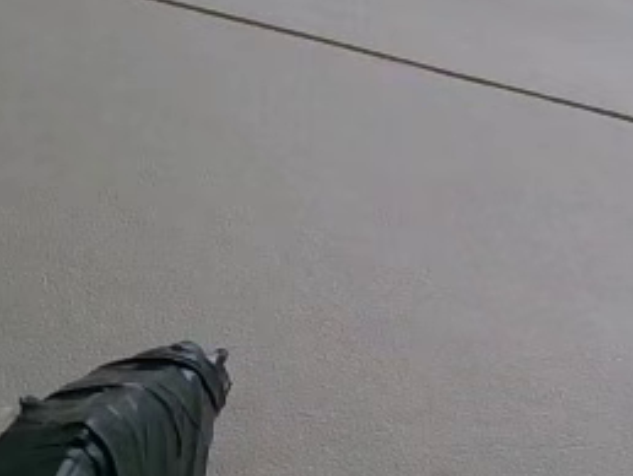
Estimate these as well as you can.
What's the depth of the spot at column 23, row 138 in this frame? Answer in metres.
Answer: 0.166 m.
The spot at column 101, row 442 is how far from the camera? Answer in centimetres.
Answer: 7.4 cm.
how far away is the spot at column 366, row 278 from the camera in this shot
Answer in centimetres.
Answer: 15.4 cm.
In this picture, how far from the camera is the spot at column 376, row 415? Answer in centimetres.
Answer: 13.4 cm.
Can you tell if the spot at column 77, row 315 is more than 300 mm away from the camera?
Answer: No.
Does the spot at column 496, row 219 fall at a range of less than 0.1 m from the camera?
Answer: No.
